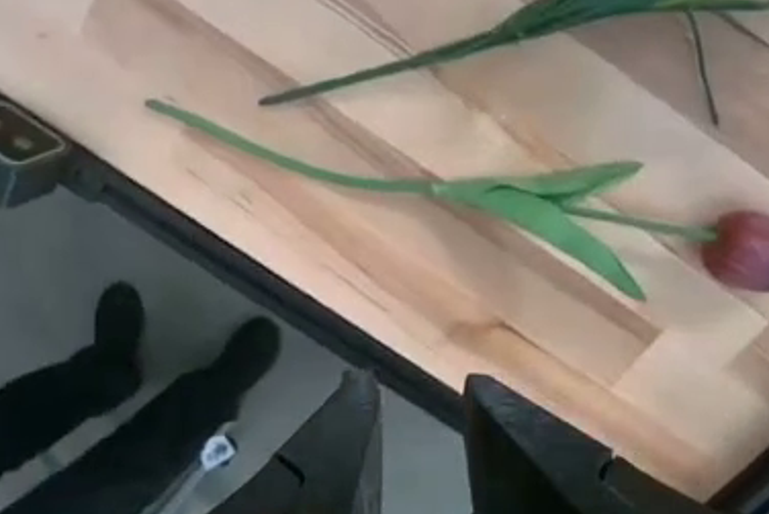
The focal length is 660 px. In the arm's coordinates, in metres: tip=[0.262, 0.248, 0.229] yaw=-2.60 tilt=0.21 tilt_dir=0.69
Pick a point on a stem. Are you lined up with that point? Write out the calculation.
Stem: at (367, 183)
Going straight down, the gripper lands at: (492, 143)
Gap right in the image ≈ -0.061 m
Gap up in the image ≈ -0.023 m
Image right, in the arm's axes = (cos(yaw), sin(yaw)) = (cos(-2.60), sin(-2.60)) = (-0.857, -0.516)
Image up, in the arm's axes = (-sin(yaw), cos(yaw)) = (0.516, -0.857)
Move = gap right × image right + gap up × image up = -0.061 × (-0.857, -0.516) + (-0.023) × (0.516, -0.857) = (0.040, 0.051) m
New position = tip + move = (0.262, 0.248) + (0.040, 0.051) = (0.302, 0.299) m
Length of the move = √(0.040² + 0.051²) = 0.065 m
Lined up (within 0.02 m)? 0.065 ≥ 0.02, so no
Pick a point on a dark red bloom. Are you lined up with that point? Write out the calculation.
Dark red bloom: at (753, 261)
Going straight down, the gripper lands at: (492, 143)
Gap right in the image ≈ 0.120 m
Gap up in the image ≈ -0.043 m
Image right, in the arm's axes = (cos(yaw), sin(yaw)) = (cos(-2.60), sin(-2.60)) = (-0.857, -0.516)
Image up, in the arm's axes = (-sin(yaw), cos(yaw)) = (0.516, -0.857)
Move = gap right × image right + gap up × image up = 0.120 × (-0.857, -0.516) + (-0.043) × (0.516, -0.857) = (-0.125, -0.025) m
New position = tip + move = (0.262, 0.248) + (-0.125, -0.025) = (0.137, 0.223) m
Length of the move = √((-0.125)² + (-0.025)²) = 0.127 m
Lined up (within 0.02 m)? 0.127 ≥ 0.02, so no
